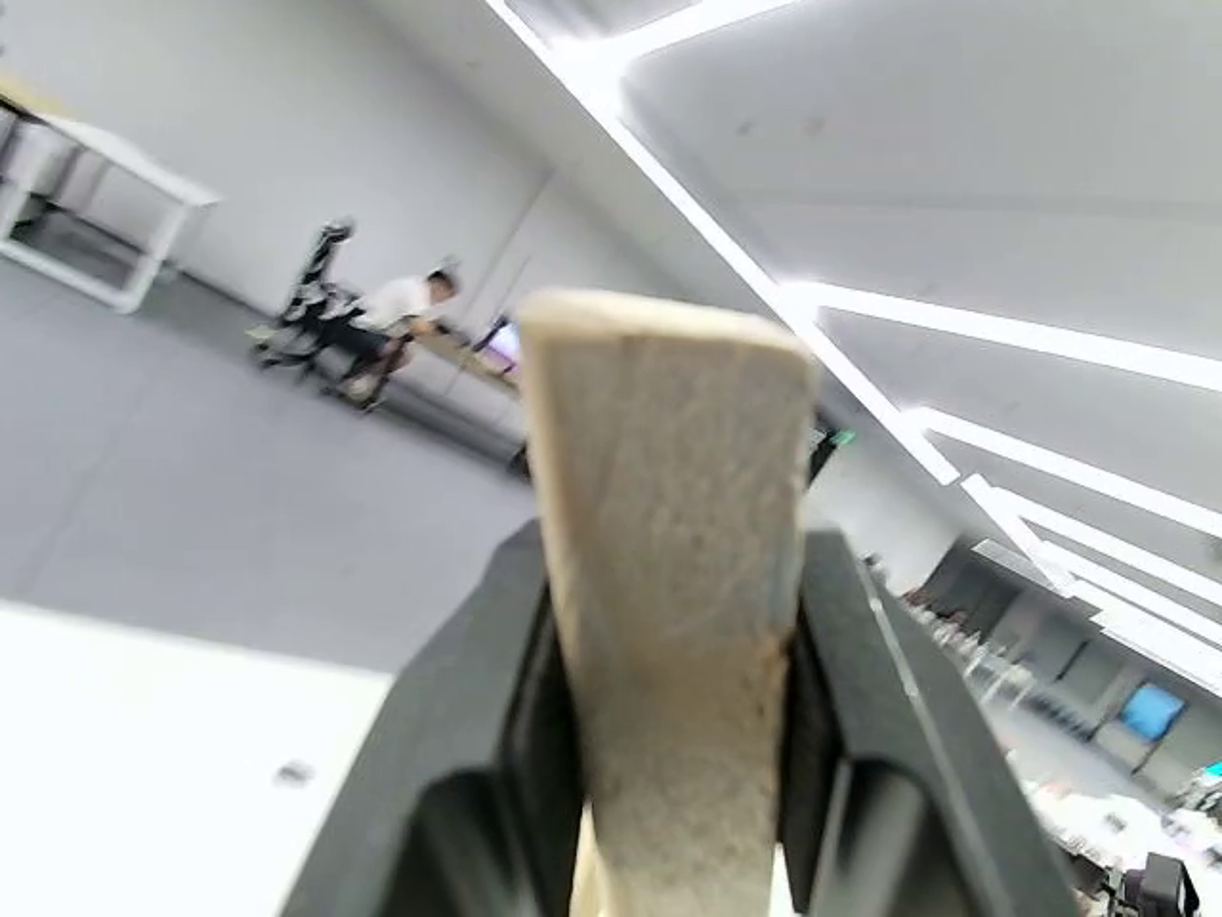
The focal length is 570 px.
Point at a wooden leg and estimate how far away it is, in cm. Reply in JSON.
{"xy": [669, 411], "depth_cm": 5.5}
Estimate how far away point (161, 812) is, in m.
0.37
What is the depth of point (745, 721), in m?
0.07
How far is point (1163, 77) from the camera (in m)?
1.60
